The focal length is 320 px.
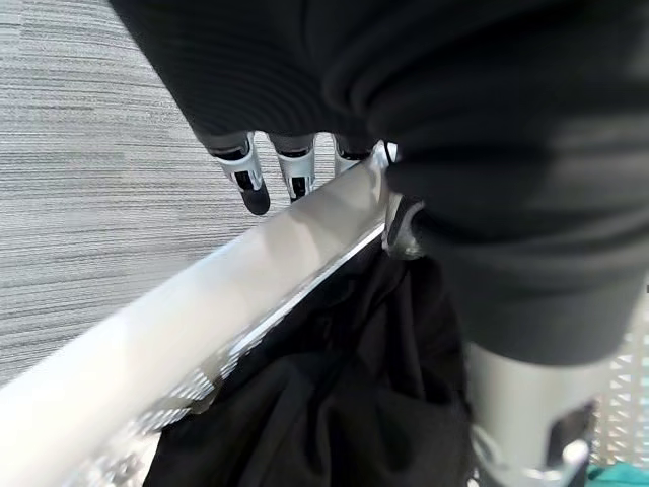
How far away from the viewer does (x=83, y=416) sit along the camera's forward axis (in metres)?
0.069

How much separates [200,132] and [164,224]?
1.964 feet

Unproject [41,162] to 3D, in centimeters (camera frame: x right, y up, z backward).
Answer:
(-53.7, 18.1, -59.1)

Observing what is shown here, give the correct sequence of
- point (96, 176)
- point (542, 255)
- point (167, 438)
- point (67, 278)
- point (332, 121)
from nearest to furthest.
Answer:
1. point (542, 255)
2. point (332, 121)
3. point (167, 438)
4. point (67, 278)
5. point (96, 176)

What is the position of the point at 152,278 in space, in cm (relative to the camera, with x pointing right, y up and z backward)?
(-32.6, -3.4, -58.7)

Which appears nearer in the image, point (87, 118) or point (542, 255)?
point (542, 255)

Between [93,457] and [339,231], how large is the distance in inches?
3.79

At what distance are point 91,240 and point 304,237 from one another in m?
0.626

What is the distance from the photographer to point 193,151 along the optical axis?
698 millimetres

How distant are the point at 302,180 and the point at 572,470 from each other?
0.134m

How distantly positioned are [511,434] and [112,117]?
844 millimetres

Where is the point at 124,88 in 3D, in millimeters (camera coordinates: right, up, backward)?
(-448, 375, -697)

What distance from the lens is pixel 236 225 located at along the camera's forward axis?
2.211 feet

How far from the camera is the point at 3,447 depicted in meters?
0.066

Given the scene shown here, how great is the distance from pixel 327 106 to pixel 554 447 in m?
0.091

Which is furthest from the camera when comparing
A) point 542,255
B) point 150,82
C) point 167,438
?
point 150,82

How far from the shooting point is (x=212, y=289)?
0.317 feet

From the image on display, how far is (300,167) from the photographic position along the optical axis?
5.40 inches

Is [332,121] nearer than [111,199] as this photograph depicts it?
Yes

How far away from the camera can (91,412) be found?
0.232ft

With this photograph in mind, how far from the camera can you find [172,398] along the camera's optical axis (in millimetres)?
128

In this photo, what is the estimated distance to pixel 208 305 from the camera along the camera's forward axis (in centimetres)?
9.5

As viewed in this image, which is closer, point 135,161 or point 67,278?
point 67,278
